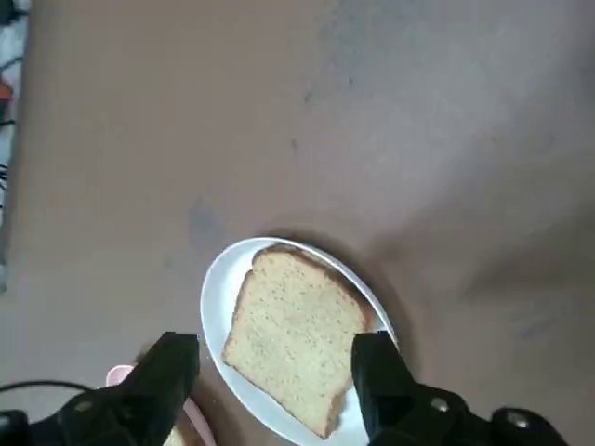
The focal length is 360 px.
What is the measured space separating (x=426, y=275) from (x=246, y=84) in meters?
0.182

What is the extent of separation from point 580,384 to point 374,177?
162 millimetres

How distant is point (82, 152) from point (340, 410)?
1.238 feet

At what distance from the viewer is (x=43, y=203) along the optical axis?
0.486 meters

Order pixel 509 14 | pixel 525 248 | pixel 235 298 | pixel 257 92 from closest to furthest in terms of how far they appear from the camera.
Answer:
pixel 509 14
pixel 525 248
pixel 257 92
pixel 235 298

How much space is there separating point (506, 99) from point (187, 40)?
0.230m

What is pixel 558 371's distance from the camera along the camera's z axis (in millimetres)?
200

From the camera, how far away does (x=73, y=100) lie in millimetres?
382

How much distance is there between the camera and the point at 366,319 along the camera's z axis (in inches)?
9.35

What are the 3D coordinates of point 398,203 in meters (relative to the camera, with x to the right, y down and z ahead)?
(0.061, -0.014, 0.224)

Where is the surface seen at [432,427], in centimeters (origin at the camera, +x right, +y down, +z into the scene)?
(3.1, 4.7, 8.3)

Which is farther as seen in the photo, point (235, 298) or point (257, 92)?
point (235, 298)

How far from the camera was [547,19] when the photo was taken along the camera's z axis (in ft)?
0.537

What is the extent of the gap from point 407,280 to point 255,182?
0.439 feet

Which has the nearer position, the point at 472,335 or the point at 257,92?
the point at 472,335

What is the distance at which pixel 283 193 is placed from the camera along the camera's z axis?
0.269 meters

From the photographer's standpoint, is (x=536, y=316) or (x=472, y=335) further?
(x=472, y=335)

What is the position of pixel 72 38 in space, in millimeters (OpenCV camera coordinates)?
(-228, -188, 355)

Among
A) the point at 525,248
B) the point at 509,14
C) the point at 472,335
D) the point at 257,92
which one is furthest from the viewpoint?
the point at 257,92

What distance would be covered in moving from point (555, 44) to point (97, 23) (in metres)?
0.361

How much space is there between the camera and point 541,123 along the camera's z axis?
0.572 feet

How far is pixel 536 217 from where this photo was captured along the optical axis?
186 mm

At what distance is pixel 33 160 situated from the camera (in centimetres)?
46.8
